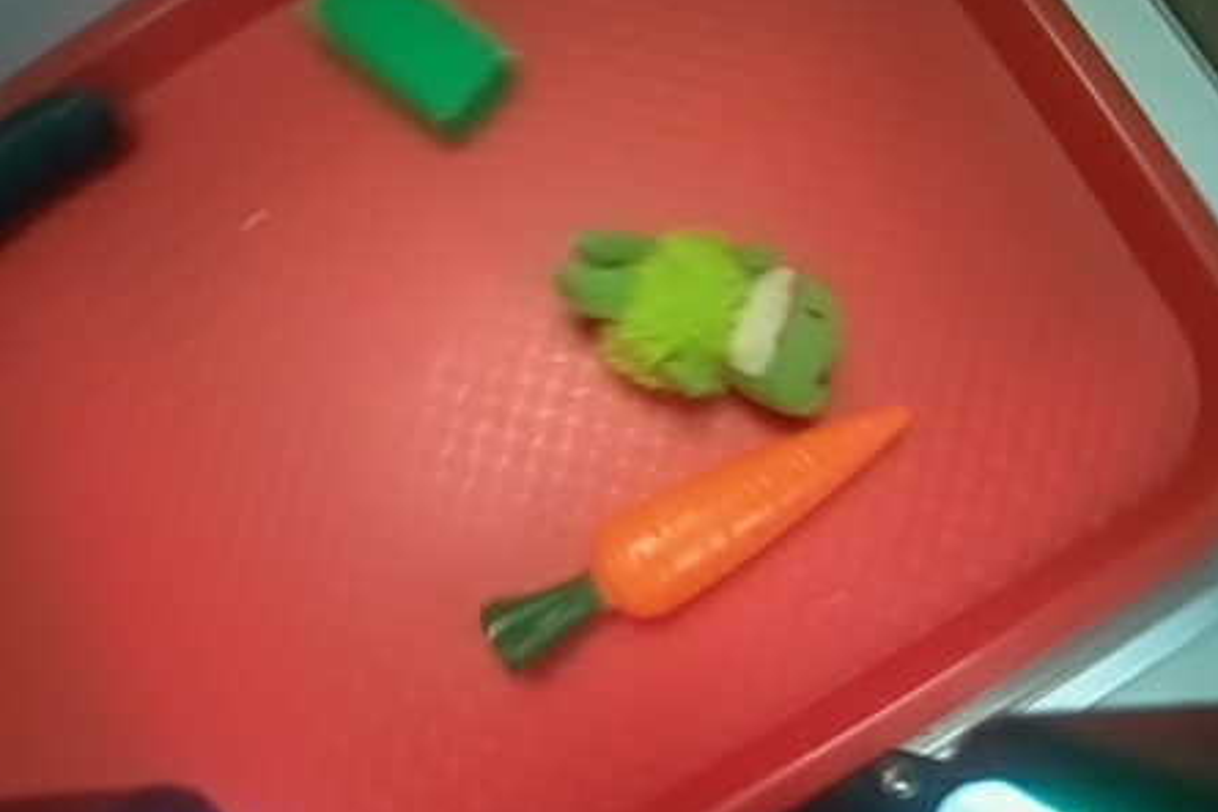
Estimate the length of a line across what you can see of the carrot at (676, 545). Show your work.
Actual span ≈ 12.7 cm
Edge pixels: (495, 655), (904, 409)
Span in pixels = √((904 − 495)² + (655 − 409)²) = 477 px
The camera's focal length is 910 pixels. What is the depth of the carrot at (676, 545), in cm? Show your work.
Distance from the camera = focal length × actual span ÷ span in pixels = 910 × 12.7 ÷ 477 = 24.2 cm
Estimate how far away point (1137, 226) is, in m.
0.251
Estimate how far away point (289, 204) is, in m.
0.268
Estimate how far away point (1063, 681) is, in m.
0.238
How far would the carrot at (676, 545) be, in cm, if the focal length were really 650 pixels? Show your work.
Distance from the camera = focal length × actual span ÷ span in pixels = 650 × 12.7 ÷ 477 = 17.3 cm
